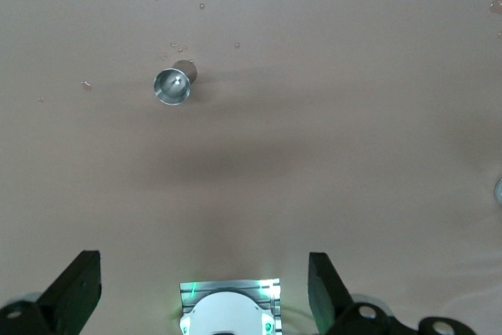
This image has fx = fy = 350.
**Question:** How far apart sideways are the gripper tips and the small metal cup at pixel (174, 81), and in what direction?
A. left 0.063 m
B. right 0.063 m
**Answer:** A.

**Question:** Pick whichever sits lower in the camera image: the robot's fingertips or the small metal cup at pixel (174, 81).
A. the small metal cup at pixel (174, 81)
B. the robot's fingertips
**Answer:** B.

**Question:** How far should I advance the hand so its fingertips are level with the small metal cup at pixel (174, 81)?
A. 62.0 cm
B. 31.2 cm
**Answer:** B.

